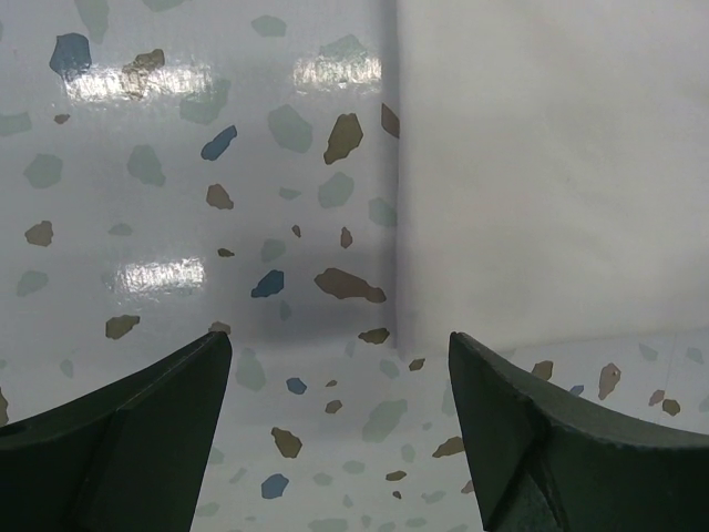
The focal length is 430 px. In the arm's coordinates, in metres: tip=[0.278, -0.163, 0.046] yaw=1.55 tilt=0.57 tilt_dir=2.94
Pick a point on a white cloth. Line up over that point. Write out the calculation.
White cloth: pixel (555, 180)
Where the gripper would land: (331, 302)
Gap right in the picture ≈ 0.095 m
Gap up in the picture ≈ 0.051 m
Picture right, in the arm's axes = (cos(yaw), sin(yaw)) = (cos(1.55), sin(1.55)) = (0.021, 1.000)
Picture up, in the arm's axes = (-sin(yaw), cos(yaw)) = (-1.000, 0.021)
Move = gap right × picture right + gap up × picture up = 0.095 × (0.021, 1.000) + 0.051 × (-1.000, 0.021) = (-0.049, 0.096) m
New position = tip + move = (0.278, -0.163) + (-0.049, 0.096) = (0.229, -0.067) m
Distance to move = √((-0.049)² + 0.096²) = 0.108 m
Already lined up (within 0.02 m)? 0.108 ≥ 0.02, so no
